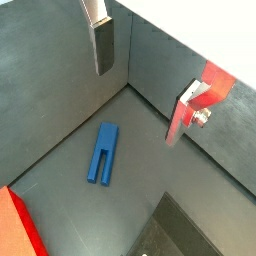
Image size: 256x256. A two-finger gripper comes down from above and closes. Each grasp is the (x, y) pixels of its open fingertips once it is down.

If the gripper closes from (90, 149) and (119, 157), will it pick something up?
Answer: Yes

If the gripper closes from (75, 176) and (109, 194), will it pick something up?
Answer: No

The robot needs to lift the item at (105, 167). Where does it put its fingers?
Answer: [[90, 150], [119, 156]]

